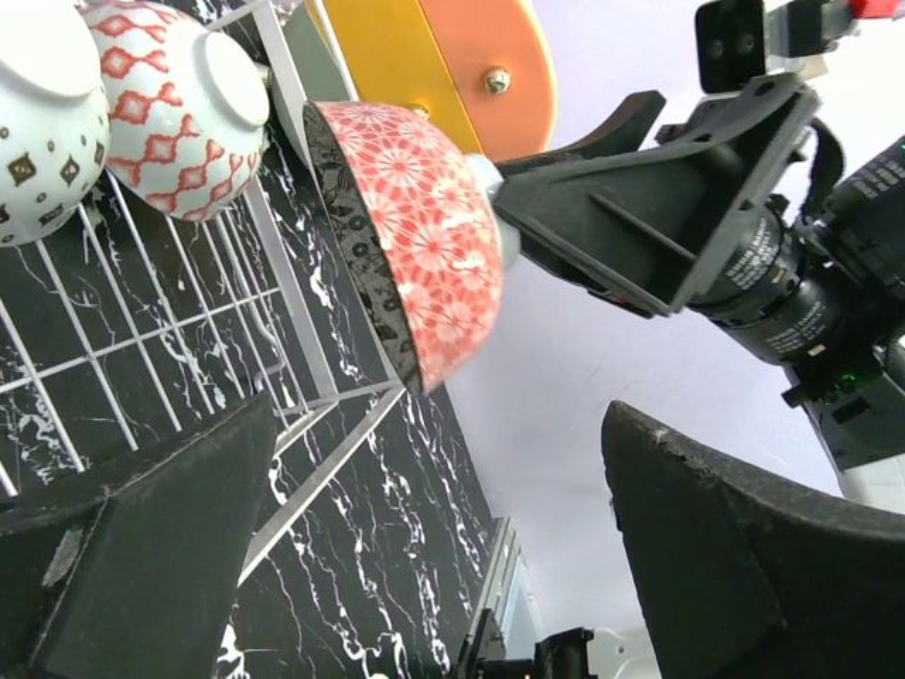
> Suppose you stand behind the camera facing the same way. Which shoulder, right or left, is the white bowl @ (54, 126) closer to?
Left.
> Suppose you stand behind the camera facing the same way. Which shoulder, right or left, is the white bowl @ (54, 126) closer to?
Left.
